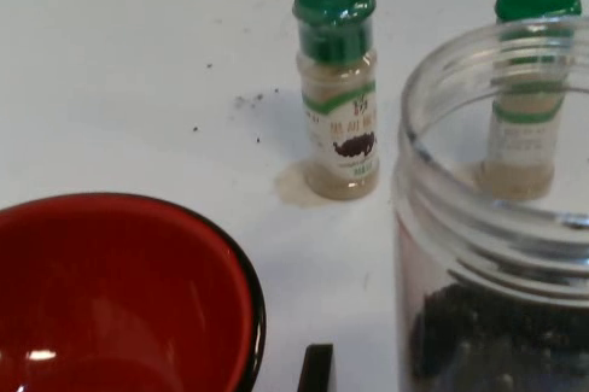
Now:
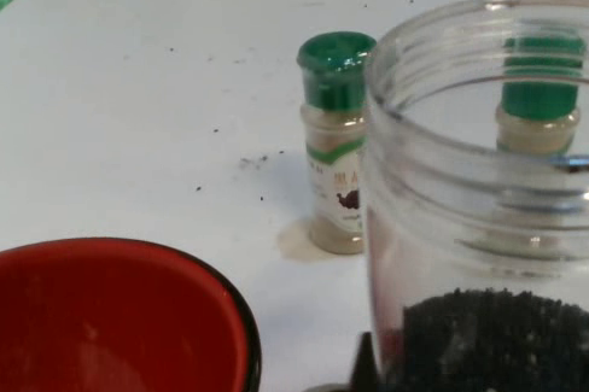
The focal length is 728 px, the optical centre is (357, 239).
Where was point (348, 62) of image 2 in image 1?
[344, 14]
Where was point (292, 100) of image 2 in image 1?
[285, 32]
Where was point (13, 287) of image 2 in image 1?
[24, 243]
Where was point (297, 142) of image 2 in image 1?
[292, 83]
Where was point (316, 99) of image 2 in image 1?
[312, 51]
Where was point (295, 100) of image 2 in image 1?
[288, 33]
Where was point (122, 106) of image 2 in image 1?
[113, 38]
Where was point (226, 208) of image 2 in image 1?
[223, 150]
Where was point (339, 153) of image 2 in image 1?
[335, 104]
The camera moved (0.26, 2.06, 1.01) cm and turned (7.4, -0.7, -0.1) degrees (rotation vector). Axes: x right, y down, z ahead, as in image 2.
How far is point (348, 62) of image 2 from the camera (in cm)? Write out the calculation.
Same point in image 1: (344, 14)
Lens distortion: small
With the camera's turn undone = (344, 14) rotated by (-7.4, 0.7, 0.1) degrees = (353, 114)
Disparity in y = 114 - 62 = 52 px
Pixels from centre = 114 - 239 = -125 px
Depth = (focal length * move down - pixels from centre * move ahead) / disparity = (728 * 2.06 - (-125) * 1.01) / 52 = (1499.68 - (-126.25)) / 52 = 1625.93 / 52 = 31.3 cm
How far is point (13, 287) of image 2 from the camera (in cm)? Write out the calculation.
Same point in image 1: (24, 243)
Lens distortion: small
With the camera's turn undone = (24, 243) rotated by (-7.4, 0.7, 0.1) degrees = (32, 337)
Disparity in y = 337 - 287 = 50 px
Pixels from centre = 337 - 239 = 98 px
Depth = (focal length * move down - pixels from centre * move ahead) / disparity = (728 * 2.06 - 98 * 1.01) / 50 = (1499.68 - 98.98) / 50 = 1400.7 / 50 = 28.0 cm
